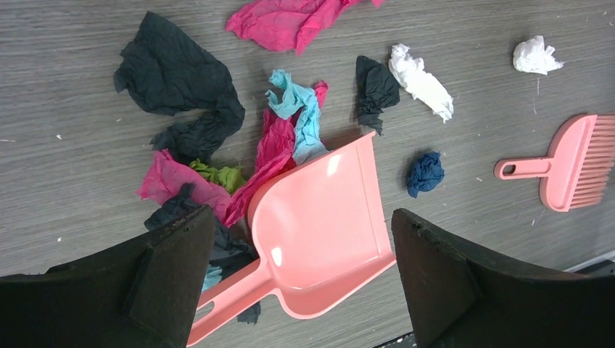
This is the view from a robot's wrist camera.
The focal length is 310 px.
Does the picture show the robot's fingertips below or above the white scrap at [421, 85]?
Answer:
below
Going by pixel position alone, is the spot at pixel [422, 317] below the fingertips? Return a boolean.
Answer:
true
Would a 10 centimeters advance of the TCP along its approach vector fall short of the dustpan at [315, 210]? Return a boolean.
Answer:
false
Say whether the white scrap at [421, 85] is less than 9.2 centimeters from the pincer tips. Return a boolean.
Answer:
false
